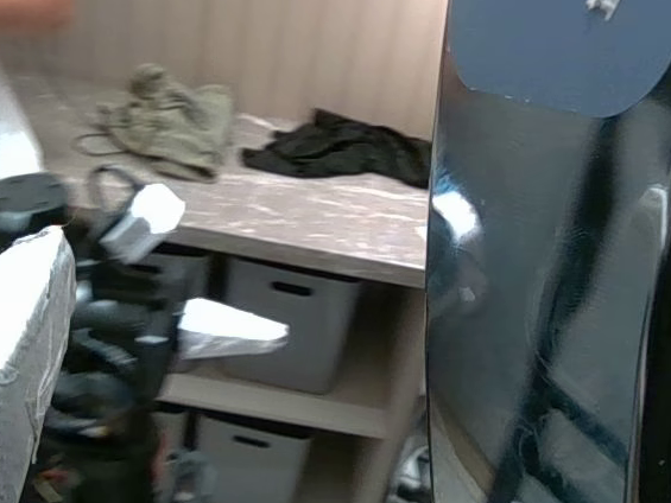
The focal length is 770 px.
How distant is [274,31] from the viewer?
1418 mm

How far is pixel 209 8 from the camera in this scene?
1.40m

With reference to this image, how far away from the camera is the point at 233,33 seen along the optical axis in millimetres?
1418

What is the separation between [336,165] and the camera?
1344mm

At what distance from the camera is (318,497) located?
1.83 metres

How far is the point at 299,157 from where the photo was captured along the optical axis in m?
1.33

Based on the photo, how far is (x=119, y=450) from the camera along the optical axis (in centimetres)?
58.4

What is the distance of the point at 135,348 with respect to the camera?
1.713ft

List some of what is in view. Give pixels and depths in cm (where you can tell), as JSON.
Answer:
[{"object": "black garment", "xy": [339, 150], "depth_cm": 135.2}, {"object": "olive garment", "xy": [165, 126]}]
